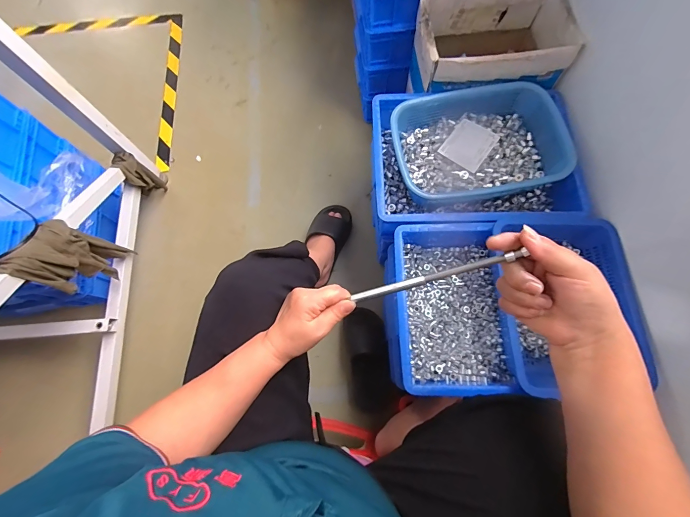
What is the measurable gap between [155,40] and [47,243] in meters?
0.95

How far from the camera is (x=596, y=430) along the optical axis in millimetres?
276

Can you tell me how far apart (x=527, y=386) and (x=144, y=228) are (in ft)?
3.54

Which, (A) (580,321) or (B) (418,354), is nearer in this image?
(A) (580,321)

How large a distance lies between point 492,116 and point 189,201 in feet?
2.98

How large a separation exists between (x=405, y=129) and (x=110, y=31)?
1224 mm

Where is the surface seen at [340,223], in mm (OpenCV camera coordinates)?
(-13, -99, 905)

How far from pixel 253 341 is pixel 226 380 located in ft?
0.18

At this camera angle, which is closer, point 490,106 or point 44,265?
point 44,265

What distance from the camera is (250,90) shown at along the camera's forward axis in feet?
3.73

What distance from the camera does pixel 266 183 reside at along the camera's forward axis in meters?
0.98

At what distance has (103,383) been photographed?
70.3 centimetres

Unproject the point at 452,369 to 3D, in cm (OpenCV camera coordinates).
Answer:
(19.9, 20.7, 59.2)

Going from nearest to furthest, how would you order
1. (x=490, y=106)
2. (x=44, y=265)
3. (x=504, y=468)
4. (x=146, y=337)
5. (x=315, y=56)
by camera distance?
(x=504, y=468) → (x=44, y=265) → (x=490, y=106) → (x=146, y=337) → (x=315, y=56)

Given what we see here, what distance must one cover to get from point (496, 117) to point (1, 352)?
1.38 meters

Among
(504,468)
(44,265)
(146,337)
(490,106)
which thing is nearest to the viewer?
(504,468)

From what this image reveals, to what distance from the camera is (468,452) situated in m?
0.38

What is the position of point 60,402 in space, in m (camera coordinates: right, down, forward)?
(-0.853, 0.433, 0.957)

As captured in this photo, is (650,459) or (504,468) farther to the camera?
(504,468)

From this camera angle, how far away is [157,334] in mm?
1060

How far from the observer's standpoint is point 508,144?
0.70 meters

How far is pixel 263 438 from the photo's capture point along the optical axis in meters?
0.43

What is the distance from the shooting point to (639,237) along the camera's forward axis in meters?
0.59
